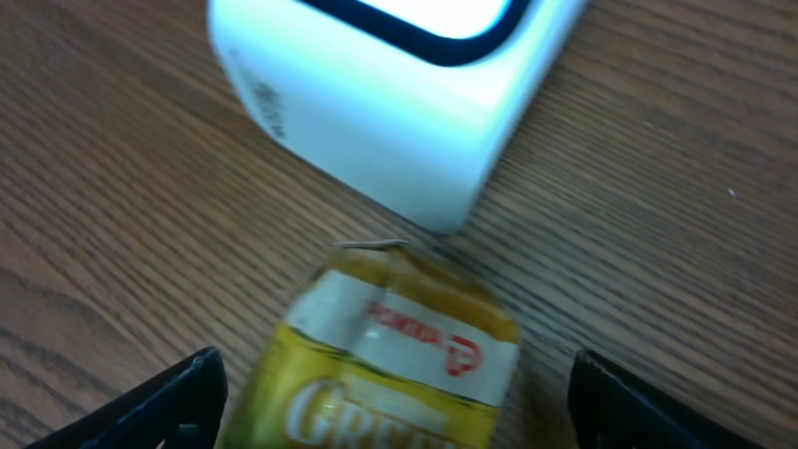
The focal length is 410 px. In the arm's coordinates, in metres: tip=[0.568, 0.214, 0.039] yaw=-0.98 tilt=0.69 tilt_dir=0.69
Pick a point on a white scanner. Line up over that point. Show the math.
White scanner: pixel (387, 85)
Spot straight below the gripper: (405, 358)
Error right in the image ≈ -0.001 m
Error up in the image ≈ 0.065 m
Image right, in the arm's axes = (cos(yaw), sin(yaw)) = (cos(-0.98), sin(-0.98)) = (0.557, -0.830)
Image up, in the arm's axes = (-sin(yaw), cos(yaw)) = (0.830, 0.557)
Move = error right × image right + error up × image up = -0.001 × (0.557, -0.830) + 0.065 × (0.830, 0.557) = (0.053, 0.037) m
Goal = tip + move = (0.568, 0.214) + (0.053, 0.037) = (0.621, 0.251) m
Length of the move = √(0.053² + 0.037²) = 0.065 m
Already lined up (within 0.02 m)? 0.065 ≥ 0.02, so no
